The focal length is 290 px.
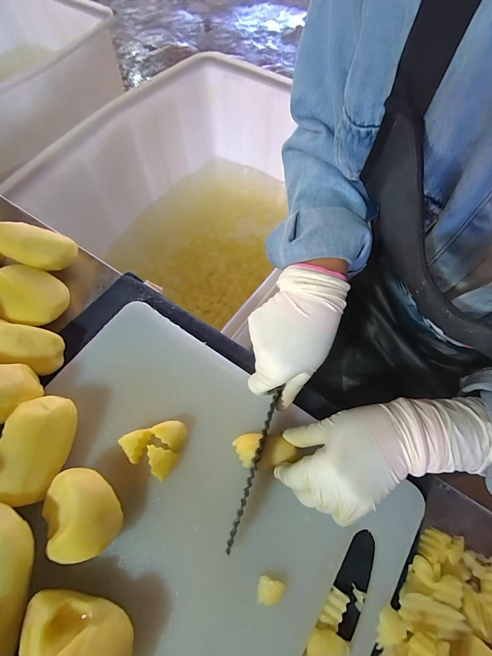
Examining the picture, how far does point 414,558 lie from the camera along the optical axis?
0.881 ft

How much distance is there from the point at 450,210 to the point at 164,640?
38.2 cm

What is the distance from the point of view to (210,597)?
250mm

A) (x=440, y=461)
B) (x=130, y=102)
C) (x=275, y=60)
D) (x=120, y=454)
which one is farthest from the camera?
(x=275, y=60)

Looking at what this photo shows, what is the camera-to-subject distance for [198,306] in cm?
96.4

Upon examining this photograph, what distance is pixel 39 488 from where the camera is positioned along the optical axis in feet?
0.864

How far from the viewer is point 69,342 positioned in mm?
361

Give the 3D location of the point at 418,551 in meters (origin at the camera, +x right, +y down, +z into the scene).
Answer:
(0.163, 0.209, 0.271)

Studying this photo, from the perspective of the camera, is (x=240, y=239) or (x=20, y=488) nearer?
(x=20, y=488)

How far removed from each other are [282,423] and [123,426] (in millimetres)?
166

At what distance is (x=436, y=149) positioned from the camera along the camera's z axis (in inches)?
6.74

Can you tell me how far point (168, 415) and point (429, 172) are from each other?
30.6 cm

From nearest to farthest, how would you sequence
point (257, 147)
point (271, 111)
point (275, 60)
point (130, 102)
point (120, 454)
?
point (120, 454), point (130, 102), point (271, 111), point (257, 147), point (275, 60)

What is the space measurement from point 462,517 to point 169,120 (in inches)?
45.75

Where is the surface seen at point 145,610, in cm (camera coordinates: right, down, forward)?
(-8.3, 23.6, 24.8)

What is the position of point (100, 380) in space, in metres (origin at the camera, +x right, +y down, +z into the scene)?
(-0.158, 0.057, 0.327)

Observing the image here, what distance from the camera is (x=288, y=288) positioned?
0.886 ft

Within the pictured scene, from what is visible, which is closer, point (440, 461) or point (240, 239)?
point (440, 461)

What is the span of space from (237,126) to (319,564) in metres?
1.188

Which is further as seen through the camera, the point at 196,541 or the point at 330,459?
the point at 196,541

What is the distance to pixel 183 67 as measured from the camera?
899 mm

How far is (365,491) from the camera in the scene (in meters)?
0.220

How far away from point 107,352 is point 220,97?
0.993 meters
